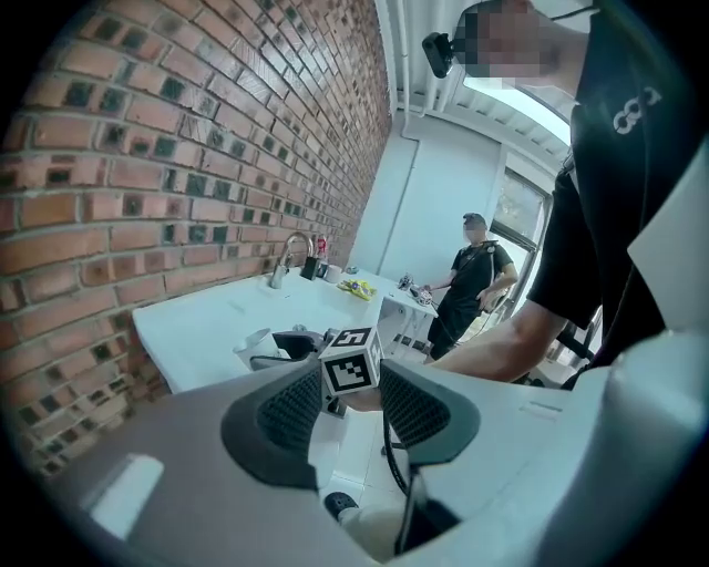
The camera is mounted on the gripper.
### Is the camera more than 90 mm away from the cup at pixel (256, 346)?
Yes.

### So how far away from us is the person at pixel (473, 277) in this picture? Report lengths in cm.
110.4 cm.

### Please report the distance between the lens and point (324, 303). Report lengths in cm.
75.3 cm.

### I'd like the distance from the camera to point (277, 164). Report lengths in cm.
48.4 cm.

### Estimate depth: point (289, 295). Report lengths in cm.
67.8 cm.

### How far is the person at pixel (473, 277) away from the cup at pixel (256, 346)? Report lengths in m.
1.370 m.

